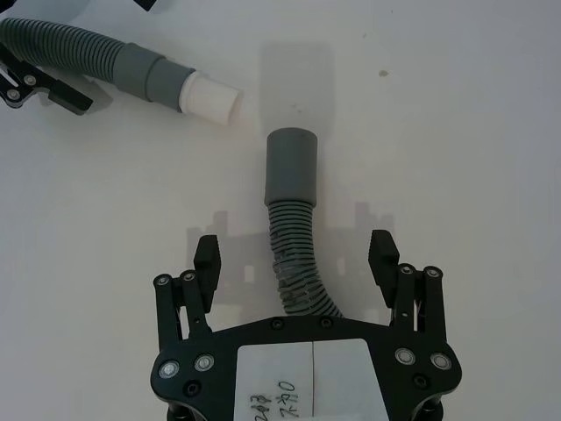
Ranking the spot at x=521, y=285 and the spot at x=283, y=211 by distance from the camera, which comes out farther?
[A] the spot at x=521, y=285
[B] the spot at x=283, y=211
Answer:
A
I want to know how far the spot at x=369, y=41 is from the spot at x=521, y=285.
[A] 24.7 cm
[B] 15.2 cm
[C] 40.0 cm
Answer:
B
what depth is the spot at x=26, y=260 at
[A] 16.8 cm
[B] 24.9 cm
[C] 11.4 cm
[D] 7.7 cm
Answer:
A
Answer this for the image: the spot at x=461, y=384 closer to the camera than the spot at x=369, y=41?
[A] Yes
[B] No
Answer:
A
